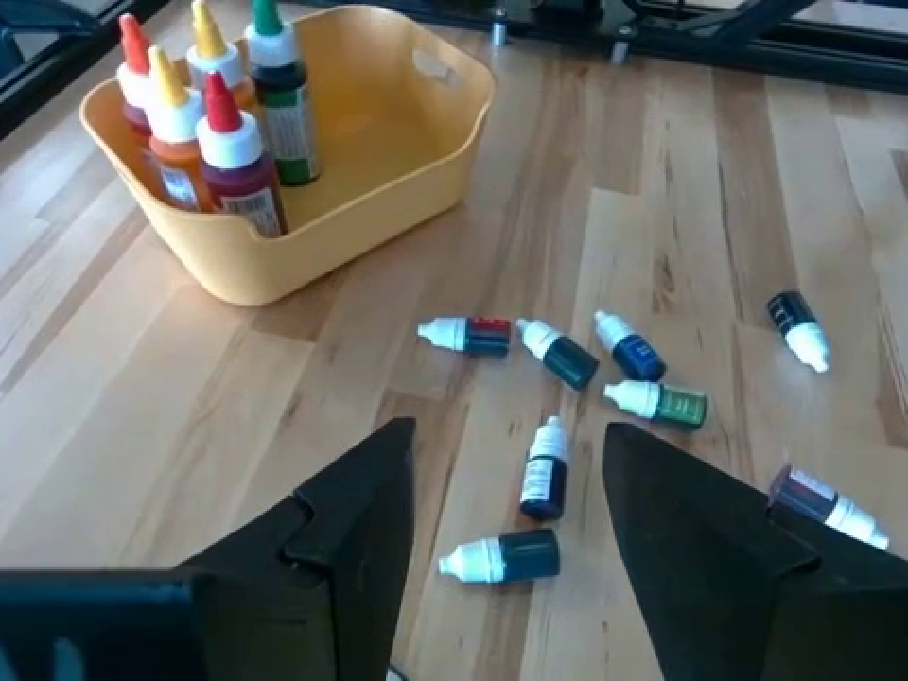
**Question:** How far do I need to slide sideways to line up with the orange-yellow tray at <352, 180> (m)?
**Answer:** 0.089m to the left

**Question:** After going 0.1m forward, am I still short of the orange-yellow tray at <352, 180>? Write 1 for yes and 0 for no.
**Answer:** 1

